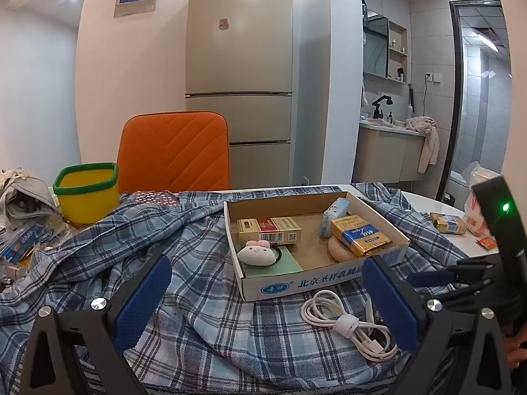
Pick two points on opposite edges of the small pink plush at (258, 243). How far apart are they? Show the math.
Physical span ≈ 2.9 cm
Edges: (246, 242), (269, 244)
Span in pixels = sqrt((269 - 246)^2 + (244 - 242)^2) = 23 px
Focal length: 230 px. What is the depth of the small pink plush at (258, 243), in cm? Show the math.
Depth = focal length * physical span / span in pixels = 230 * 2.9 / 23 = 29.0 cm
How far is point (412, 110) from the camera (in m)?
1.724
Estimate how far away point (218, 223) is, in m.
0.383
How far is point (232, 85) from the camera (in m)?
0.977
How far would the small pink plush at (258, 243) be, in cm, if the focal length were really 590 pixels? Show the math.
Depth = focal length * physical span / span in pixels = 590 * 2.9 / 23 = 74.4 cm
